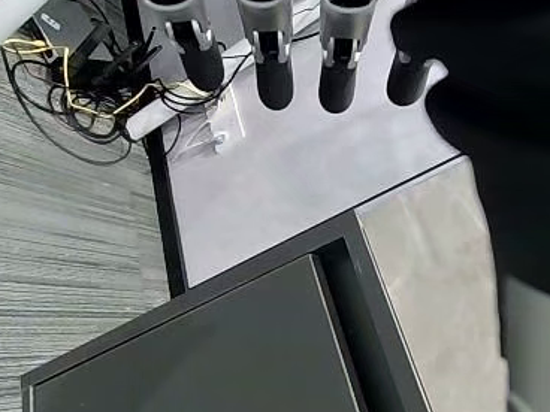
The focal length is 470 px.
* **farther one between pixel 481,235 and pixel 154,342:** pixel 154,342
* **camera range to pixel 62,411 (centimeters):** 47.0
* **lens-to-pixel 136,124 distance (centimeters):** 108.1
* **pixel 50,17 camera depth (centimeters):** 98.1
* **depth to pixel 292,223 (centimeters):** 90.0
